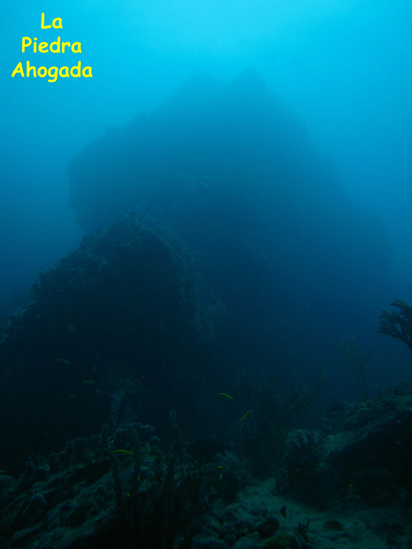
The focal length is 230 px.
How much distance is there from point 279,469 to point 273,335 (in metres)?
8.43

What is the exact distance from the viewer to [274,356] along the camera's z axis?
11414 mm

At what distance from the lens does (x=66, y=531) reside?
197cm

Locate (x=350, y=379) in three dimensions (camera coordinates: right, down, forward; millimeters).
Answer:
(7968, 5805, 12594)

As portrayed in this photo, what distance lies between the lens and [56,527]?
6.76 ft

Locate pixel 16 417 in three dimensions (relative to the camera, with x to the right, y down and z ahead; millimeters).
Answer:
(-4168, 3150, 5008)

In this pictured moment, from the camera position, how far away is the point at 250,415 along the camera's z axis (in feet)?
21.1

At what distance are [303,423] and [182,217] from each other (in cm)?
1113

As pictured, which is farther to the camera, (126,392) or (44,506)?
(126,392)

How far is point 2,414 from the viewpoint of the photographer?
16.3ft

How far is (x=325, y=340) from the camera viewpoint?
545 inches

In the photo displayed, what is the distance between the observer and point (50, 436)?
4992 mm

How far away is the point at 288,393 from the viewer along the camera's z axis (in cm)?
595

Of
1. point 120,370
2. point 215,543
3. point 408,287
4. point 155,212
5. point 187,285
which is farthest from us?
point 408,287

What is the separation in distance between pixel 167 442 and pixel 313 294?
39.7ft

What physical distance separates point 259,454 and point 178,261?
19.9 feet

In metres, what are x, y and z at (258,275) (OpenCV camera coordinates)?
(2.84, 0.03, 12.25)

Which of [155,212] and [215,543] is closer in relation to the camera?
[215,543]

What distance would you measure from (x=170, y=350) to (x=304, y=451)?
462 cm

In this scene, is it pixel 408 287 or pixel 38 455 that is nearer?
pixel 38 455

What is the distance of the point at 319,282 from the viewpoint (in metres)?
15.4

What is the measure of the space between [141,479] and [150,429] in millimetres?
1632

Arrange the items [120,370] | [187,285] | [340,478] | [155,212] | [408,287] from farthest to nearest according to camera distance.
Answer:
1. [408,287]
2. [155,212]
3. [187,285]
4. [120,370]
5. [340,478]
